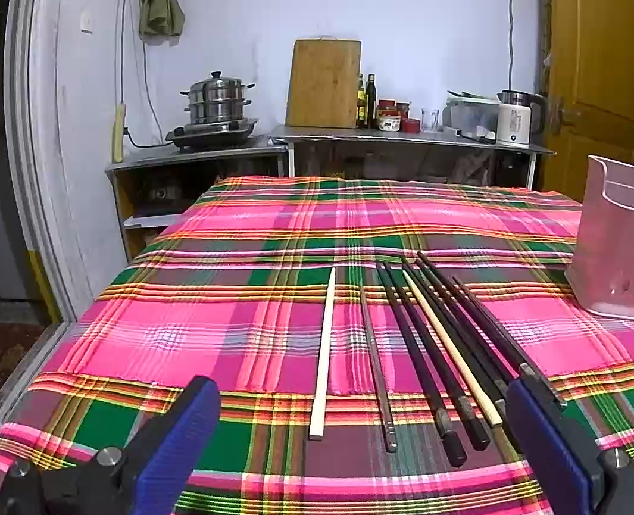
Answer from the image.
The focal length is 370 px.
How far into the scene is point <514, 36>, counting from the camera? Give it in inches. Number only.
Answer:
57.1
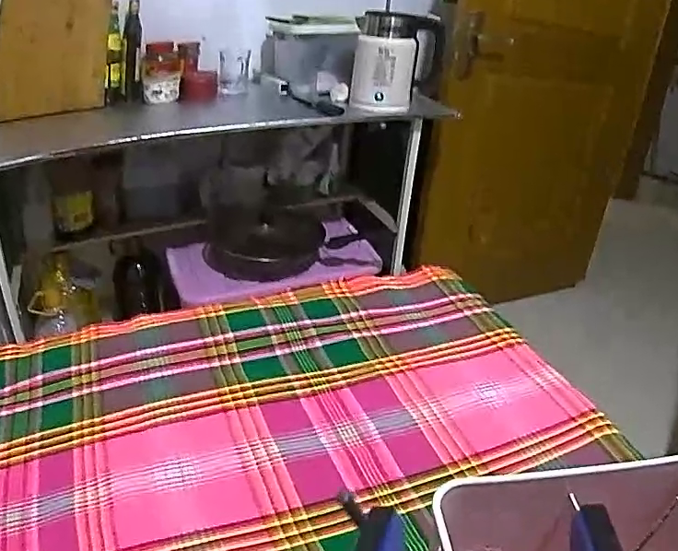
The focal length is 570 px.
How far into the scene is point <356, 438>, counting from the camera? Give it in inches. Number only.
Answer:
16.9
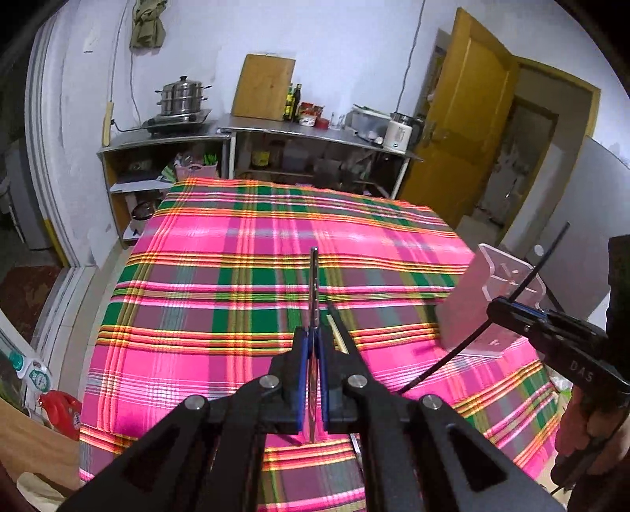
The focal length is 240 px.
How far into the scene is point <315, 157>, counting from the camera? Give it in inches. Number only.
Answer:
58.0
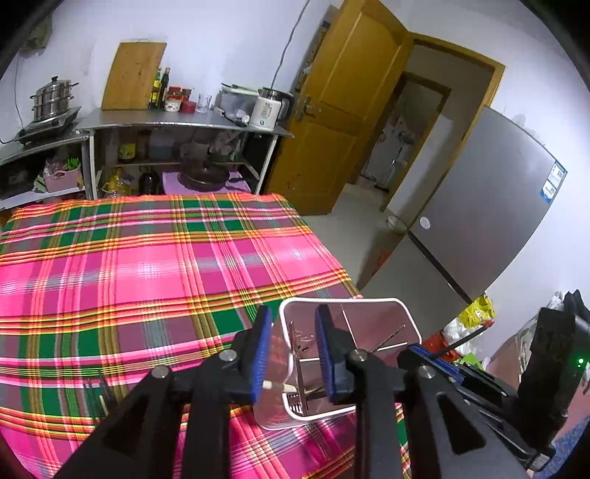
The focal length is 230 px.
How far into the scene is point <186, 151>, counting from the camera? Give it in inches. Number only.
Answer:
47.7
